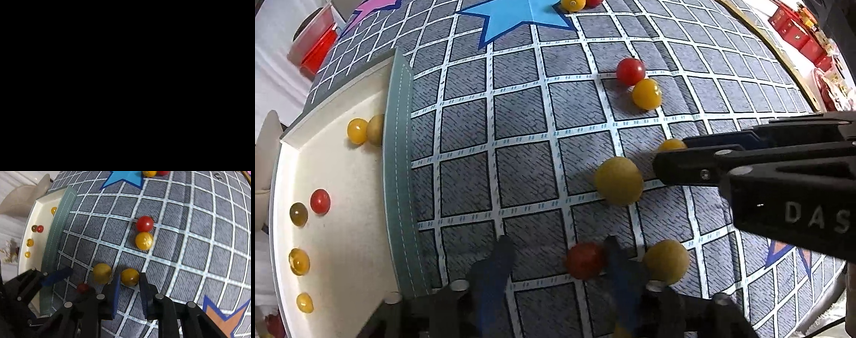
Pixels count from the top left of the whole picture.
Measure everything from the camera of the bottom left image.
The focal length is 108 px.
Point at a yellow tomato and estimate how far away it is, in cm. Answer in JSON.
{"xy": [129, 277], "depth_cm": 11.8}
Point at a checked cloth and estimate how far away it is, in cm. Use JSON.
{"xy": [201, 234], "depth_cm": 11.8}
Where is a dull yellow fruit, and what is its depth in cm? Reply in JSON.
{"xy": [101, 273], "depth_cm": 13.0}
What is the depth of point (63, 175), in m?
0.27
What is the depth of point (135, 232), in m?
0.15
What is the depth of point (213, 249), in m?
0.11
